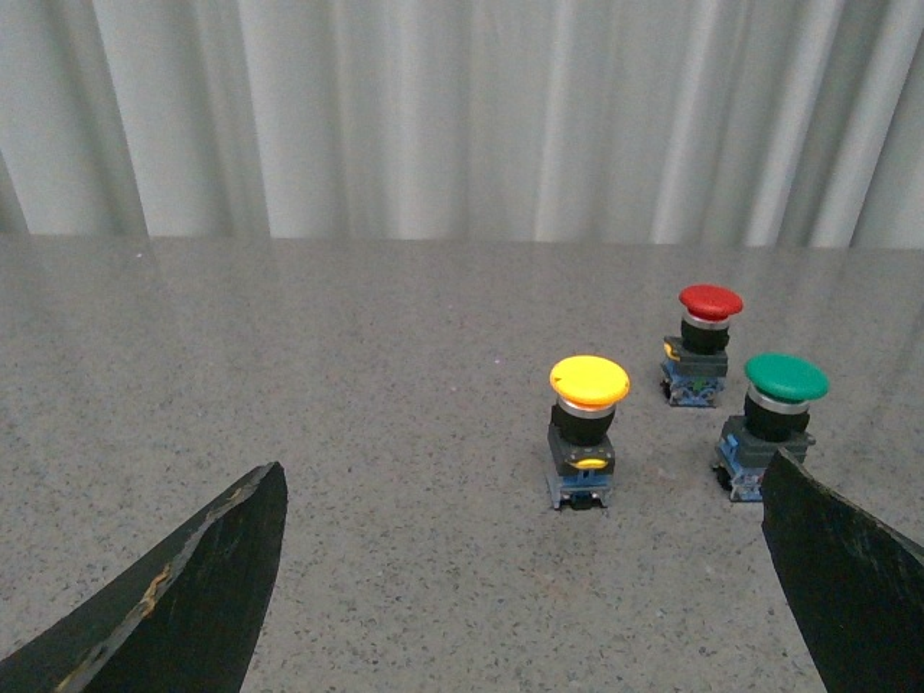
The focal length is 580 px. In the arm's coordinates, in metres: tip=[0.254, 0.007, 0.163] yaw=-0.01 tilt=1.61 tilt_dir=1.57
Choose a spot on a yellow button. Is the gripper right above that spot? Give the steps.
Yellow button: at (591, 383)
Going straight down, the gripper lands: below the image
Offset right in the image ≈ 0.054 m
Offset up in the image ≈ 0.162 m
Image right, in the arm's axes = (cos(yaw), sin(yaw)) = (cos(-0.01), sin(-0.01)) = (1.000, -0.010)
Image up, in the arm's axes = (-sin(yaw), cos(yaw)) = (0.010, 1.000)
Move = offset right × image right + offset up × image up = 0.054 × (1.000, -0.010) + 0.162 × (0.010, 1.000) = (0.056, 0.161) m
Goal = tip + move = (0.254, 0.007) + (0.056, 0.161) = (0.310, 0.168) m
Distance to move = √(0.056² + 0.161²) = 0.170 m
Lined up (within 0.02 m)? 0.170 ≥ 0.02, so no
